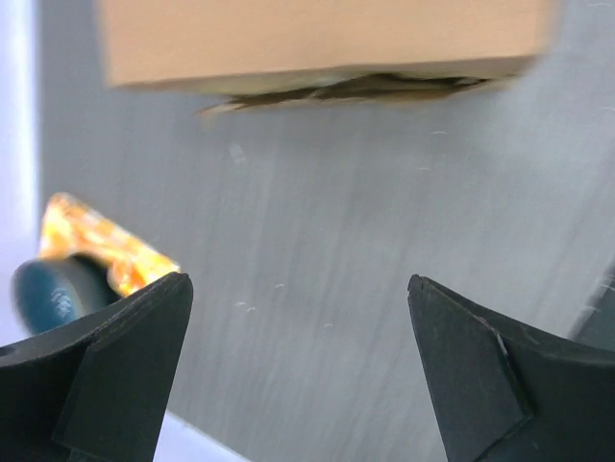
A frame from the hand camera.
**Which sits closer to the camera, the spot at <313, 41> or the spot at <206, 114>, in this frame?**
spot at <313, 41>

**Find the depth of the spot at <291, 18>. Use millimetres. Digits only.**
204

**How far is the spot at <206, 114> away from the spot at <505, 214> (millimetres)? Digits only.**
326

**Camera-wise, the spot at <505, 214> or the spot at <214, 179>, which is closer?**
spot at <505, 214>

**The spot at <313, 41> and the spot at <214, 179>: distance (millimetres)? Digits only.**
267

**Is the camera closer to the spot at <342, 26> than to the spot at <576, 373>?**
nope

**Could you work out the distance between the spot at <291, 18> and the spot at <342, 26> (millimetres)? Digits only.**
30

